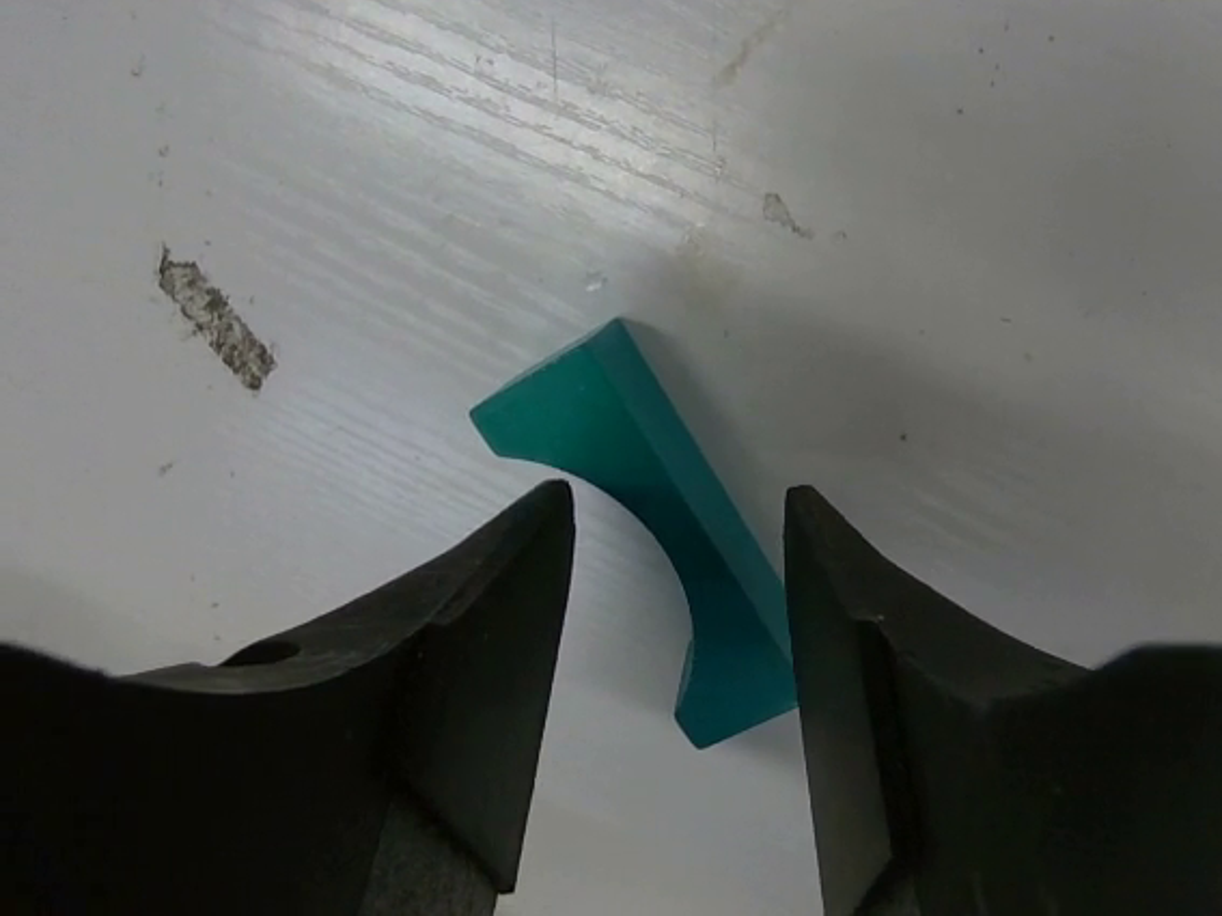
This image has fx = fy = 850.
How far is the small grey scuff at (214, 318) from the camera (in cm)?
16.2
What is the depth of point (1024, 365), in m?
0.153
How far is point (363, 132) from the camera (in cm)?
15.4
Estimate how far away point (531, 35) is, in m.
0.146
